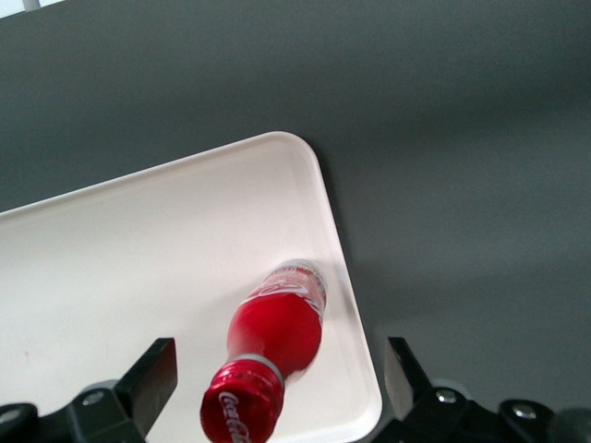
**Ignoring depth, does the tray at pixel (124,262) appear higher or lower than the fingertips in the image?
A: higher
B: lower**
A

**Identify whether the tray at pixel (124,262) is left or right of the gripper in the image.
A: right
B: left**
B

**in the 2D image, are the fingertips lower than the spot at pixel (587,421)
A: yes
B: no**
B

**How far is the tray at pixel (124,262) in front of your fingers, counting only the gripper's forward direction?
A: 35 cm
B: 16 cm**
B

